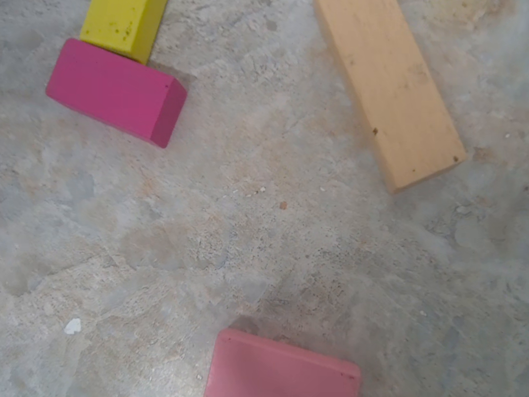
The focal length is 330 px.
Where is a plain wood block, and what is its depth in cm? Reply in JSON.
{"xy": [365, 30], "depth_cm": 14.0}
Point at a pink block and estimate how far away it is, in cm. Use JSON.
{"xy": [290, 388], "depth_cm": 13.3}
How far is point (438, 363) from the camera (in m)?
0.139
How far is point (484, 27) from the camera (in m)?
0.146
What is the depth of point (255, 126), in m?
0.158
